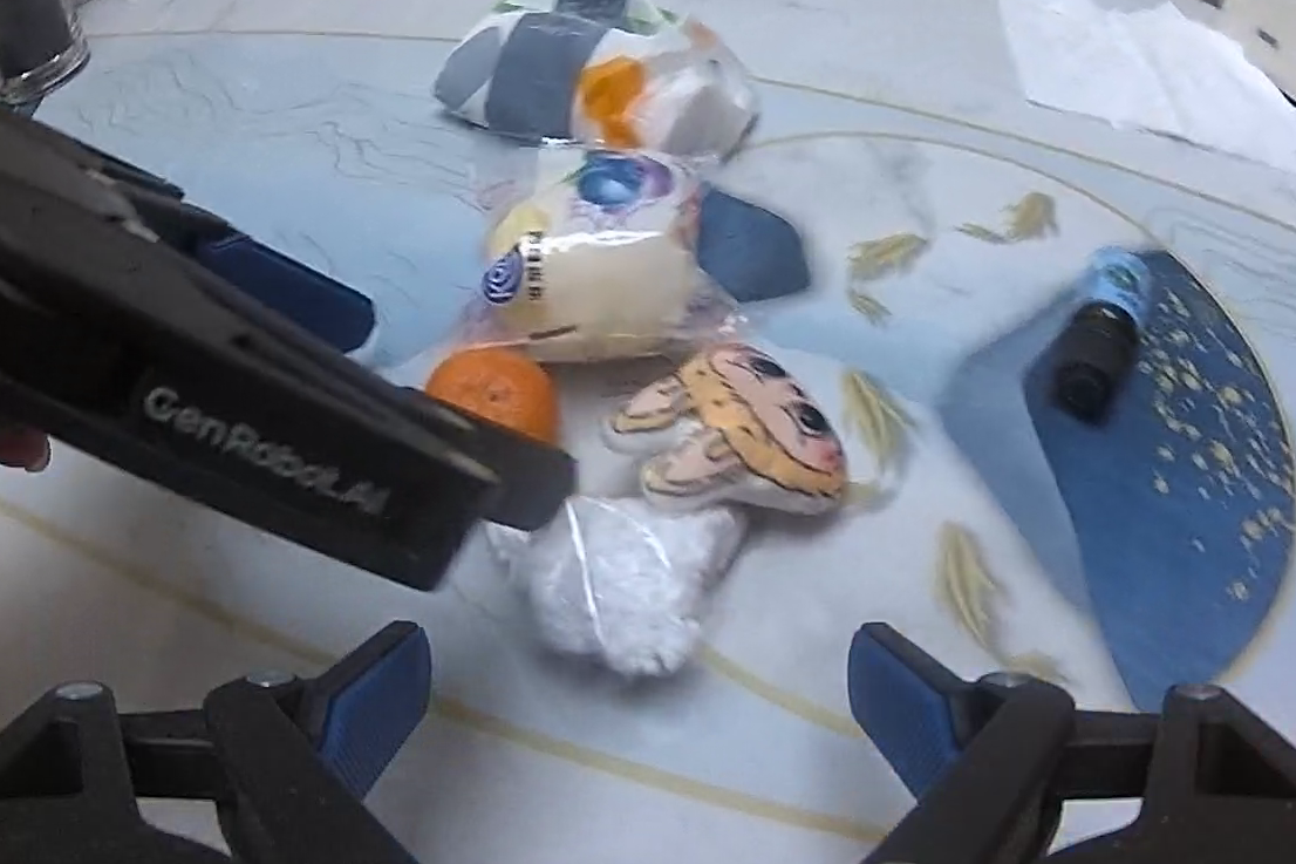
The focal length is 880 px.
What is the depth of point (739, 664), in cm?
19.4
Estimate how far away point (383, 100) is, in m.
0.351
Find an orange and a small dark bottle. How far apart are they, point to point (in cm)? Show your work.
Orange: at (502, 387), depth ≈ 20.7 cm
Small dark bottle: at (1095, 349), depth ≈ 23.0 cm
Gap in the image plane ≈ 16.6 cm
Depth gap = 23.0 - 20.7 = 2.3 cm
Straight-line distance = √(gap in the image plane² + depth gap²) = √(16.6² + 2.3²) = 16.8 cm
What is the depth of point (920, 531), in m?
0.216
